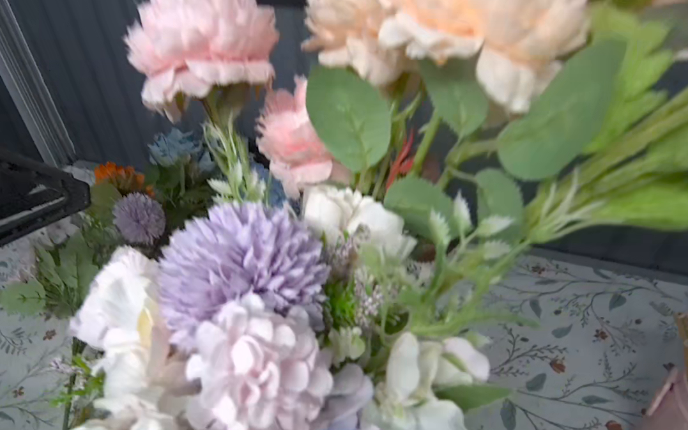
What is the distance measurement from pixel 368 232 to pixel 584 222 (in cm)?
7.4

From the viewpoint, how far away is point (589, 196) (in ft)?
0.518

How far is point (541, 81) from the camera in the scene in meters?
0.157

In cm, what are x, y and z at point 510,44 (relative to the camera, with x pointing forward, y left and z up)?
(15.2, -5.2, 5.0)

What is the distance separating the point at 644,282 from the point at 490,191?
1.788 feet

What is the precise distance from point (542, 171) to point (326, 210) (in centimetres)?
7.8

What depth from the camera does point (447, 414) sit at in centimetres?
13.7

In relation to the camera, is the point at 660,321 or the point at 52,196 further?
the point at 660,321

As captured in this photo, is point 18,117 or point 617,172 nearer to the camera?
point 617,172

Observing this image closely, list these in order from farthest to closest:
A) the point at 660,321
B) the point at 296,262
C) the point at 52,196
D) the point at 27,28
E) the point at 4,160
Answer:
1. the point at 27,28
2. the point at 660,321
3. the point at 52,196
4. the point at 4,160
5. the point at 296,262

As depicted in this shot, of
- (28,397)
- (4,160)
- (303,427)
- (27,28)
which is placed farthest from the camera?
(27,28)

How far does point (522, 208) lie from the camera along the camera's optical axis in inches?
6.24

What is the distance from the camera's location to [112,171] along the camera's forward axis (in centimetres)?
65.7

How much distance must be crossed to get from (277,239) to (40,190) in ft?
0.684

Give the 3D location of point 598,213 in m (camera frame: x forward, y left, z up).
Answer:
(0.158, -0.086, -0.001)

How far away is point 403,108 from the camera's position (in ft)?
0.730

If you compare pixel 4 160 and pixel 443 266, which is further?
pixel 4 160

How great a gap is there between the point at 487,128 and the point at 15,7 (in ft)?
2.860

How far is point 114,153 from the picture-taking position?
0.845 meters

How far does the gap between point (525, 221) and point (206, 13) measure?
0.155m

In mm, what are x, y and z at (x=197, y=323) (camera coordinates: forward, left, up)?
(129, 47, -32)

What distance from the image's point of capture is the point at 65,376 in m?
0.468

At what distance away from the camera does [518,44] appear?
0.495 ft
